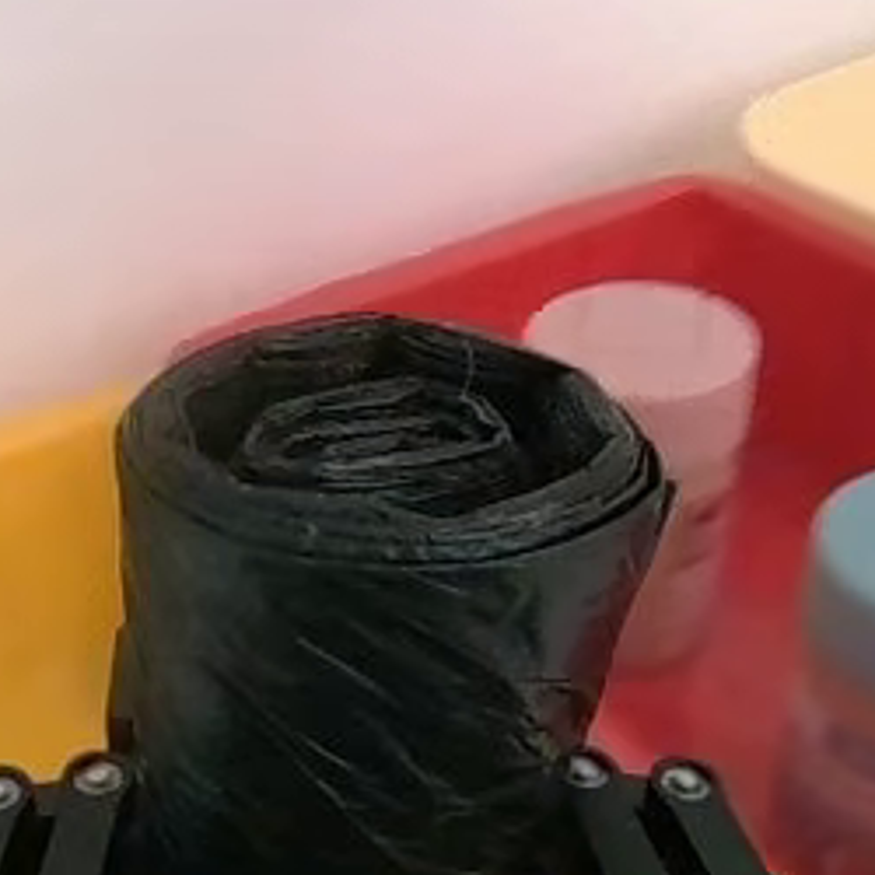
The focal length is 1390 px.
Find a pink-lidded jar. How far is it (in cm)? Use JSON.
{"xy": [673, 351], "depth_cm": 29.8}
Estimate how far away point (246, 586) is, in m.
0.119
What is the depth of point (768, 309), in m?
0.385
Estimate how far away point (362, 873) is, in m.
0.131
